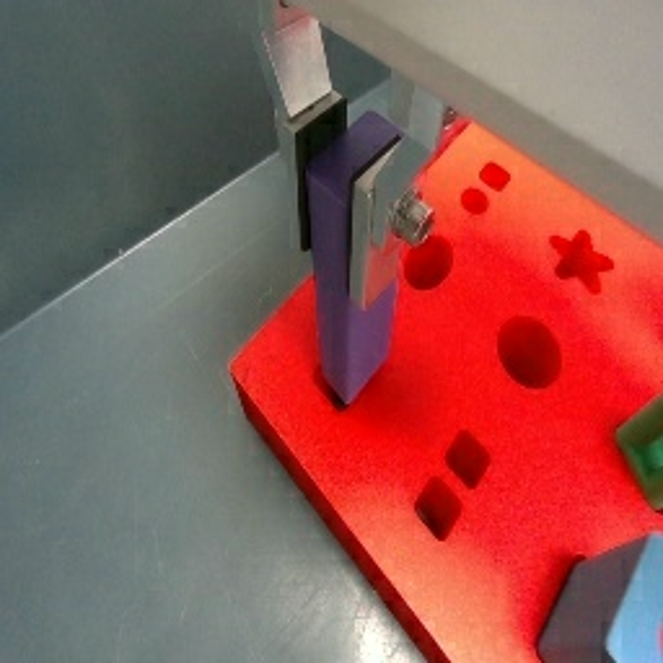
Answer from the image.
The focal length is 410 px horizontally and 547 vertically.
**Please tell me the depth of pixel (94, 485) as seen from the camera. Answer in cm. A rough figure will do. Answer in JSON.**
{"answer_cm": 25}

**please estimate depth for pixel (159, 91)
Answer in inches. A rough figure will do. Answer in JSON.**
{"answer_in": 11}

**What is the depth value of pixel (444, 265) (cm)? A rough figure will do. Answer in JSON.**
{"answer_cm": 27}

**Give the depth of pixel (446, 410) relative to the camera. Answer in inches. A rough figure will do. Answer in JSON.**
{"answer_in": 8}

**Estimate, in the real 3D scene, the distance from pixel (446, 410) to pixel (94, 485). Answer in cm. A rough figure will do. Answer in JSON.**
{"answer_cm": 21}

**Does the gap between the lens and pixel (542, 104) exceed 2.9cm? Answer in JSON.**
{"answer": true}

